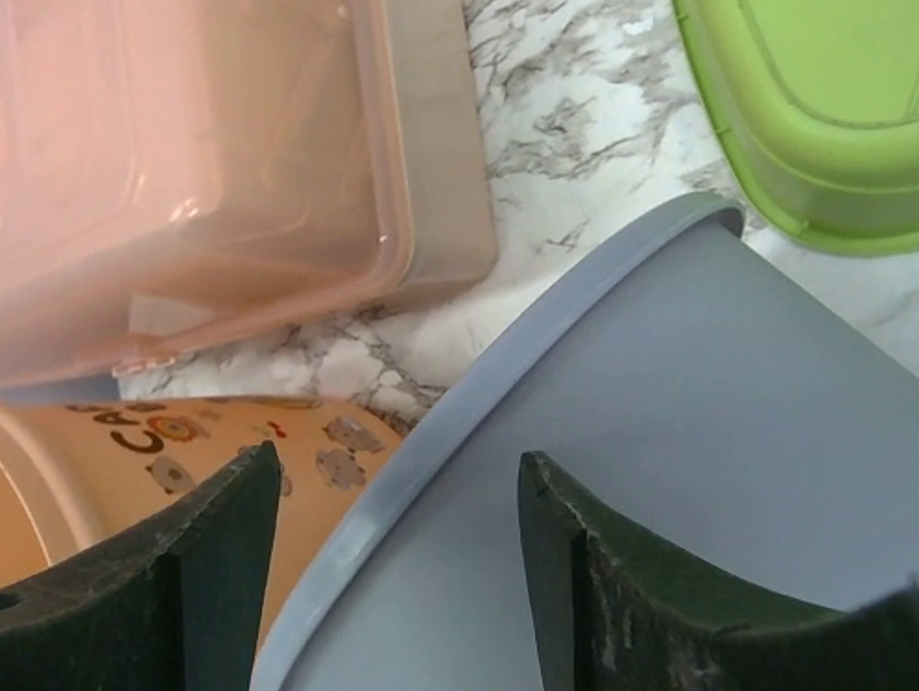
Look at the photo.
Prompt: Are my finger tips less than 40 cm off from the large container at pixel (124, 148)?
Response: Yes

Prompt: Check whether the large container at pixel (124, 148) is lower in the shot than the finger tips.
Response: No

